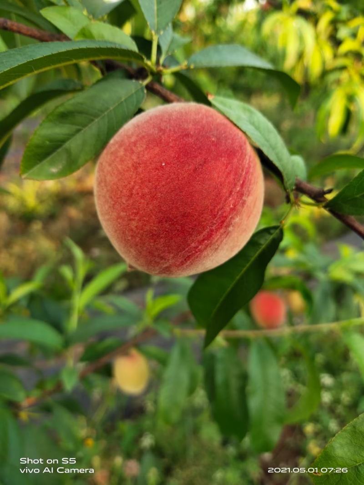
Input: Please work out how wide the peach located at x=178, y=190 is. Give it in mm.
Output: 72 millimeters
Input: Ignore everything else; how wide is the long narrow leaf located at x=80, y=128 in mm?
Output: 27 millimeters
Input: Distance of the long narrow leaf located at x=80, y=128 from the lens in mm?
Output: 209 millimeters
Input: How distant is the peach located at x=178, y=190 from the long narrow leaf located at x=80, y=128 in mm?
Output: 55 millimeters
